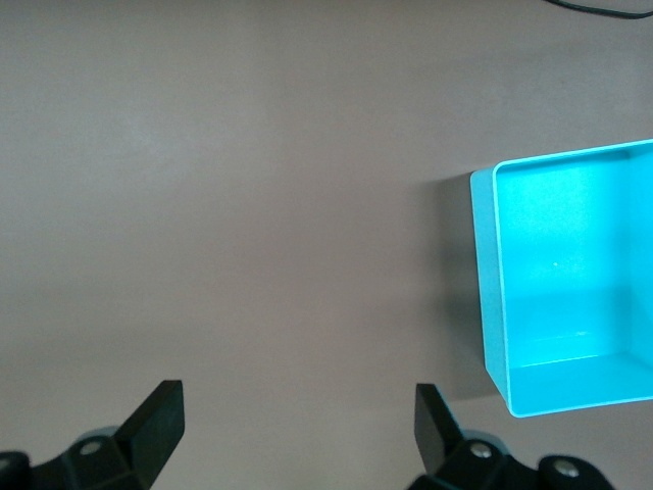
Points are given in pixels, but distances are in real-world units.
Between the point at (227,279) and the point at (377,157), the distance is 0.272 m.
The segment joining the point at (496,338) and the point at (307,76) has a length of 0.428 m.
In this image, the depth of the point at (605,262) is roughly 0.567 m.
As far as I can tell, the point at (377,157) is 0.539 m from the camera.
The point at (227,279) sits 0.567 m from the camera.
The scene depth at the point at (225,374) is 0.593 m.
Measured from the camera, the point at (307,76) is 0.520 m away.
